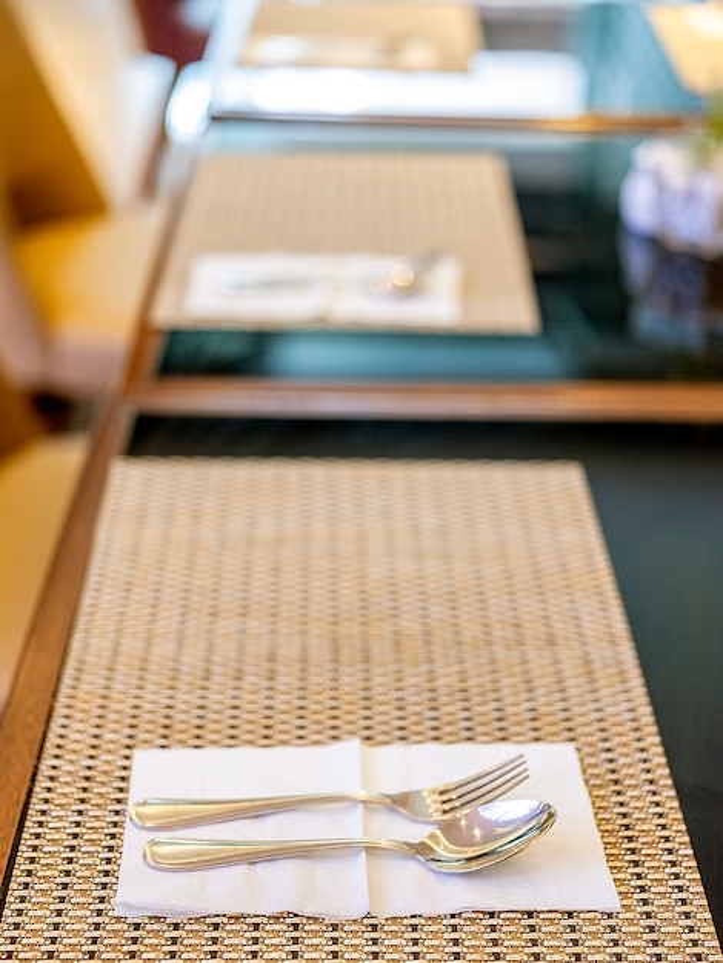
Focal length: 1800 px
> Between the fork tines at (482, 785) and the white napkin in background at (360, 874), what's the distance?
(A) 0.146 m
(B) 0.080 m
B
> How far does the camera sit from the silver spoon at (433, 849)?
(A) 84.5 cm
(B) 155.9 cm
A
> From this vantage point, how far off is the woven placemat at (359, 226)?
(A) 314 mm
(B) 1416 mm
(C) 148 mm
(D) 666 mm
B
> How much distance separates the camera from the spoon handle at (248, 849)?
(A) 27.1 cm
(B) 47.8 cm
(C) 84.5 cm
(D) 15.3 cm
C
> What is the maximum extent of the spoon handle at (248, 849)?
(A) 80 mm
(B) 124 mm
B
